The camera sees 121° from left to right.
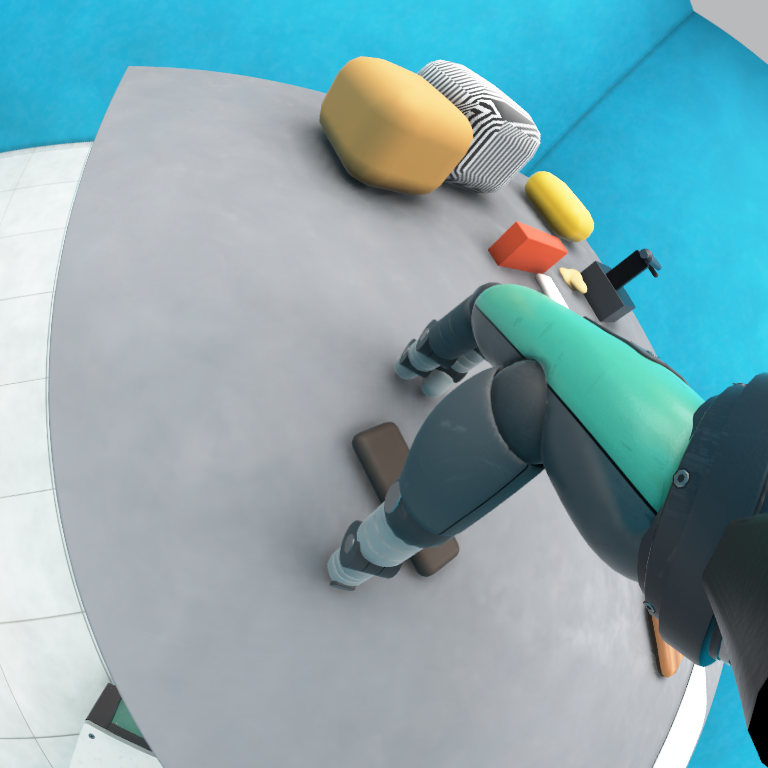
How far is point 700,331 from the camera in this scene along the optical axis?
164.5 cm

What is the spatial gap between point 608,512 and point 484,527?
20.0 centimetres

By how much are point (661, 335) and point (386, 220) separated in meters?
2.36

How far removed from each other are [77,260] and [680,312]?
8.647ft

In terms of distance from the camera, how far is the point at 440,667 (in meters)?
0.18

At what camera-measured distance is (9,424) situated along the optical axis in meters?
0.57

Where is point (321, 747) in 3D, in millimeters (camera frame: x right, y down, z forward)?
(-33, 195, 123)

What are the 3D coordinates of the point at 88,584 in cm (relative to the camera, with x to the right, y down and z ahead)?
(-13.9, 9.5, 11.2)

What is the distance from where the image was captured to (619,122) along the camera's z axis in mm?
1712

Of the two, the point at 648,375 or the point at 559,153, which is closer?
the point at 648,375

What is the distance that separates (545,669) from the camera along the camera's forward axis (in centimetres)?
20.8

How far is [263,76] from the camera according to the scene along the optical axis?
1178mm

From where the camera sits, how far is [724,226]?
136.7cm

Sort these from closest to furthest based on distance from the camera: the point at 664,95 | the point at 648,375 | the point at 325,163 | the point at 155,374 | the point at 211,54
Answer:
the point at 648,375 < the point at 155,374 < the point at 325,163 < the point at 211,54 < the point at 664,95

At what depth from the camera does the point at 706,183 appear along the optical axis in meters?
1.38

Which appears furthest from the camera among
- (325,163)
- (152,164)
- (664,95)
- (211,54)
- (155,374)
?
(664,95)

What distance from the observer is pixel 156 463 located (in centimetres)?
15.9

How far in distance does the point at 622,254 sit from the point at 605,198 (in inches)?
16.76

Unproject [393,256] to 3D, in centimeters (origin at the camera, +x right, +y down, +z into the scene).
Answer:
(0.9, -12.3, 33.6)

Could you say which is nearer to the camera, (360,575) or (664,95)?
(360,575)

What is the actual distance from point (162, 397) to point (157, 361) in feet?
0.07

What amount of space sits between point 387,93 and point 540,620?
491 mm
